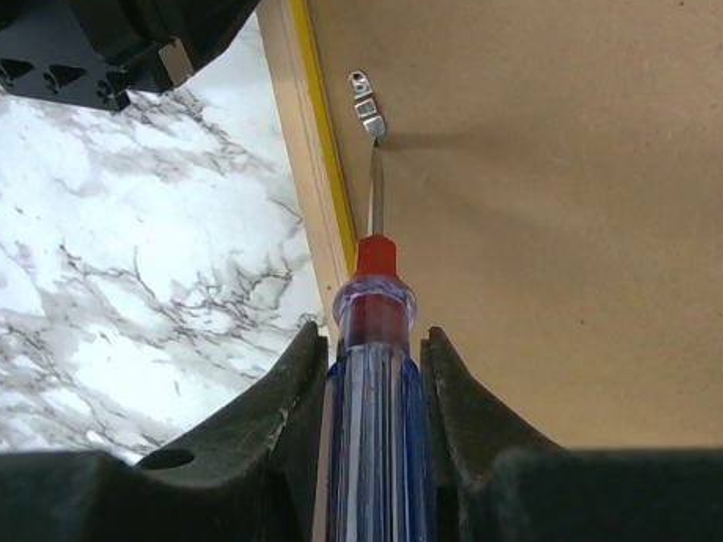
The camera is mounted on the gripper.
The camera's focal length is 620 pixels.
Find the distance between pixel (x=275, y=253) and the camera. In cm, please. Format: JSON

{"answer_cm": 27.6}

the depth at pixel (x=289, y=62) in cm? Format: JSON

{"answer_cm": 21.9}

How far back from pixel (x=445, y=109) is pixel (x=261, y=156) along the optical axis in cm? Format: JSON

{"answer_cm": 5.5}

What distance separates pixel (x=157, y=310) from pixel (x=445, y=109) in cm? Format: JSON

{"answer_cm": 19.6}

Depth of pixel (x=489, y=415) from the viewer in cm? Format: JSON

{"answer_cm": 8.9}

How far is pixel (x=159, y=146) from where the picture was taken in cm? Format: JSON

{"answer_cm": 28.4}

